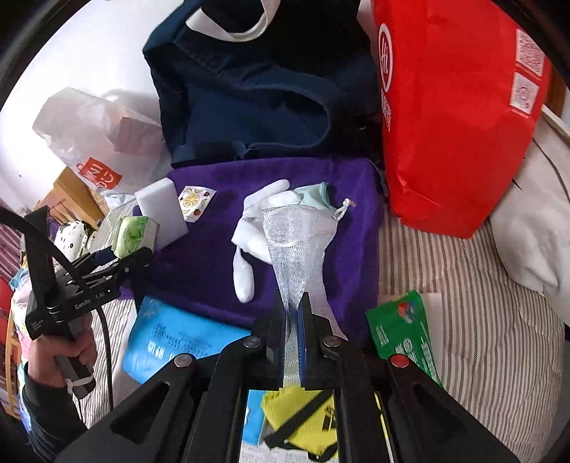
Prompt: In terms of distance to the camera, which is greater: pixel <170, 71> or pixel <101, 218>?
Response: pixel <101, 218>

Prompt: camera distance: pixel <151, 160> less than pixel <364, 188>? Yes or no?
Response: no

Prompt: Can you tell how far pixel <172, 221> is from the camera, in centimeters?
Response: 25.7 centimeters

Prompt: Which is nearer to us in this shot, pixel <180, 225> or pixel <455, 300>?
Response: pixel <455, 300>

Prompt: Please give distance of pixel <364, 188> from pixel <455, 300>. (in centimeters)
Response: 15.6 centimeters

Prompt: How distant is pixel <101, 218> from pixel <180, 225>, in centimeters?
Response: 80.9 centimeters

